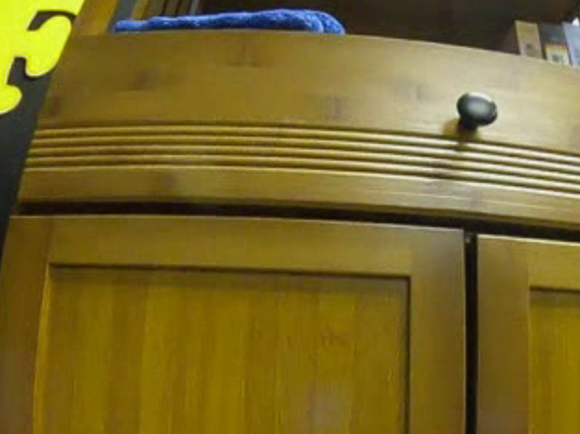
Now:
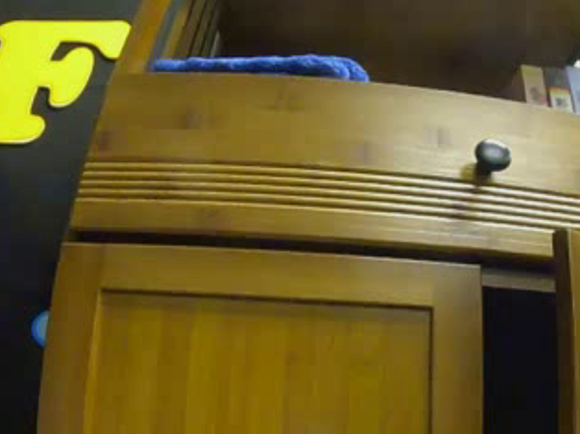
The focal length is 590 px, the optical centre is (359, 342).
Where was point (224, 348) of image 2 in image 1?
[181, 324]
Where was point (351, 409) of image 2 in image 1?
[320, 389]
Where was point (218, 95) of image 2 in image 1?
[179, 53]
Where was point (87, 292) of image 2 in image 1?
[35, 269]
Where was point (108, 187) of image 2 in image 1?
[58, 155]
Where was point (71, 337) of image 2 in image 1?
[18, 317]
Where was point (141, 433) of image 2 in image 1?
[94, 418]
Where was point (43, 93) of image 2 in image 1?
[20, 63]
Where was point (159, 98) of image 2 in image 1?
[116, 59]
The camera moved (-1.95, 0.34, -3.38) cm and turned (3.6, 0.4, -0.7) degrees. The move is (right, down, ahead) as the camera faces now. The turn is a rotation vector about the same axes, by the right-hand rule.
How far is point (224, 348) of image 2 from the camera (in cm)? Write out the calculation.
In image 1: (181, 324)
Lens distortion: too large to triangulate
Estimated depth ≈ 35.3 cm
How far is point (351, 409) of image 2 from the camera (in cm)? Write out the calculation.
In image 1: (320, 389)
Lens distortion: too large to triangulate
Estimated depth ≈ 35.5 cm
